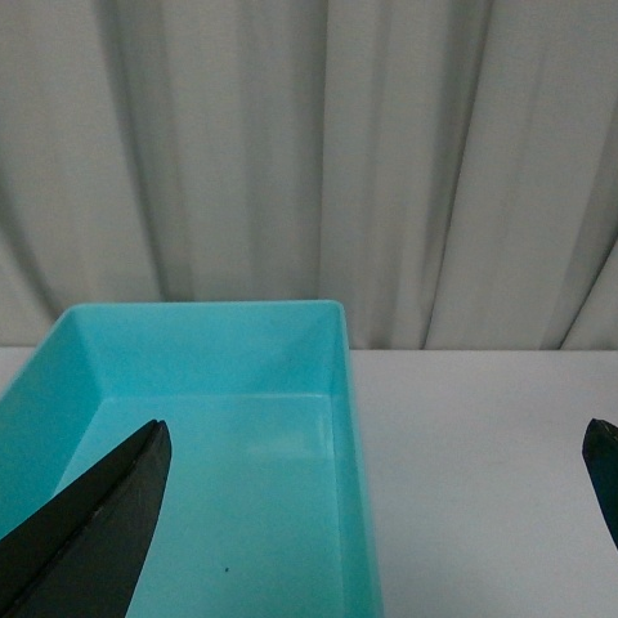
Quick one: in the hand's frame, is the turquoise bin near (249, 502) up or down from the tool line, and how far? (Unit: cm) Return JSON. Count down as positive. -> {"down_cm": 25.0}
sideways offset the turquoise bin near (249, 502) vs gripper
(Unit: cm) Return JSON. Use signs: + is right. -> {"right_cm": -6.5}
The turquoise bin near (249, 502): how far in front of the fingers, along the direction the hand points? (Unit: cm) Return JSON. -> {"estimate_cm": 19.1}
